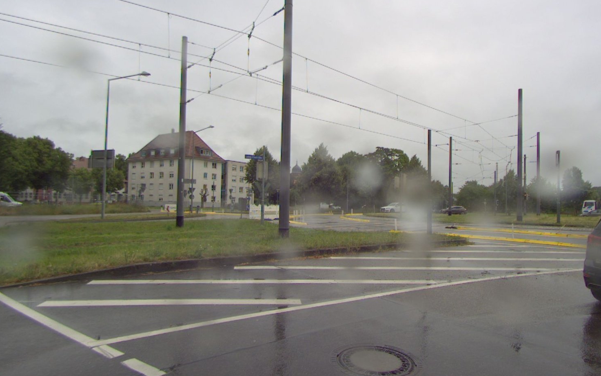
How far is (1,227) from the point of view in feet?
51.3

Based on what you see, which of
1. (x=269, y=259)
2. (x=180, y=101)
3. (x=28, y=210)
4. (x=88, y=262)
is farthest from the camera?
(x=28, y=210)

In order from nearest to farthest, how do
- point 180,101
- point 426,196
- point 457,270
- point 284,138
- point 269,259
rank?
point 457,270
point 269,259
point 284,138
point 426,196
point 180,101

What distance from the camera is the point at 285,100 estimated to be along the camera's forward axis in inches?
494

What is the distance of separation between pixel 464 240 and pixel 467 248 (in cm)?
201

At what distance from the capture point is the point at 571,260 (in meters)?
5.08

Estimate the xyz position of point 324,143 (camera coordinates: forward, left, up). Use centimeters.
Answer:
(7433, -454, 794)

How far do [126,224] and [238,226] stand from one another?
4.92 metres

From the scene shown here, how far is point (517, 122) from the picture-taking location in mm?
26590

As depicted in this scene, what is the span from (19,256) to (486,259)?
32.7 ft

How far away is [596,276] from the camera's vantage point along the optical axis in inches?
193

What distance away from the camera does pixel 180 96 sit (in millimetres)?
19186

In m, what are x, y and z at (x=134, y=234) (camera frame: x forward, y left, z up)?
(14.17, 5.77, -1.55)

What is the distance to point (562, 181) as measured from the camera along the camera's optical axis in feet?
237

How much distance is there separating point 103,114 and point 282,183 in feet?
70.3

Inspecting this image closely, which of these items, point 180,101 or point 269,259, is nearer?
point 269,259

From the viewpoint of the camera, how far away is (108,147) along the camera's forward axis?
94.2 ft

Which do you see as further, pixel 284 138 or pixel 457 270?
pixel 284 138

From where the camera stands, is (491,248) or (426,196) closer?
(491,248)

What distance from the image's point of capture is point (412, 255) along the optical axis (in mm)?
9460

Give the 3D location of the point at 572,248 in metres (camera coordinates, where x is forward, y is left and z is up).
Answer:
(5.13, -3.55, -0.75)

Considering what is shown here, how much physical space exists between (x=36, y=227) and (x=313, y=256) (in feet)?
41.8

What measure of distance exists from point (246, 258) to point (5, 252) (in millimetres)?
5342
